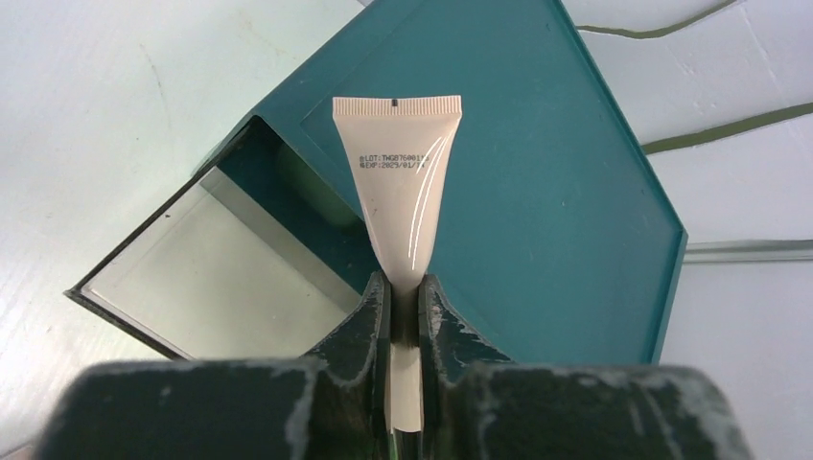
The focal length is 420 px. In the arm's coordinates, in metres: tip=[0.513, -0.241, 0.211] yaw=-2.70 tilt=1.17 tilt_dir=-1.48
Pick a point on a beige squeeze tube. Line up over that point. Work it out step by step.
Beige squeeze tube: at (403, 183)
Going straight down, the gripper lands at: (245, 292)
Offset right in the image ≈ -0.020 m, ignoring height (the point only appears right of the landing spot because of the viewpoint)
Offset up in the image ≈ 0.028 m
Image right, in the arm's axes = (cos(yaw), sin(yaw)) = (cos(-2.70), sin(-2.70)) = (-0.904, -0.427)
Image up, in the arm's axes = (-sin(yaw), cos(yaw)) = (0.427, -0.904)
Move = offset right × image right + offset up × image up = -0.020 × (-0.904, -0.427) + 0.028 × (0.427, -0.904) = (0.030, -0.017) m
New position = tip + move = (0.513, -0.241) + (0.030, -0.017) = (0.543, -0.258) m
Distance to move = √(0.030² + (-0.017)²) = 0.034 m
Lined up before the move (within 0.02 m)? 0.034 ≥ 0.02, so no
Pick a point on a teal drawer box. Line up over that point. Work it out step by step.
Teal drawer box: at (556, 212)
Going straight down, the gripper lands at: (245, 292)
Offset right in the image ≈ 0.140 m
Offset up in the image ≈ 0.048 m
Image right, in the arm's axes = (cos(yaw), sin(yaw)) = (cos(-2.70), sin(-2.70)) = (-0.904, -0.427)
Image up, in the arm's axes = (-sin(yaw), cos(yaw)) = (0.427, -0.904)
Move = offset right × image right + offset up × image up = 0.140 × (-0.904, -0.427) + 0.048 × (0.427, -0.904) = (-0.106, -0.103) m
New position = tip + move = (0.513, -0.241) + (-0.106, -0.103) = (0.407, -0.344) m
Distance to move = √((-0.106)² + (-0.103)²) = 0.148 m
Lined up before the move (within 0.02 m)? 0.148 ≥ 0.02, so no
